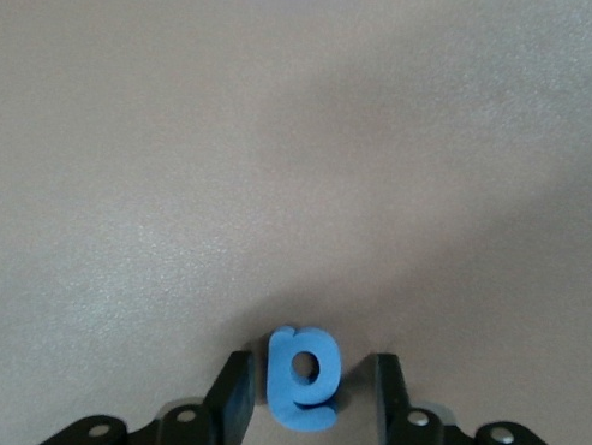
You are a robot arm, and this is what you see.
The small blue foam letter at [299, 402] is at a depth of 15.2 centimetres.
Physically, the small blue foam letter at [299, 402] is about 3.4 centimetres in length.
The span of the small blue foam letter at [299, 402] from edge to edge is 2.3 centimetres.
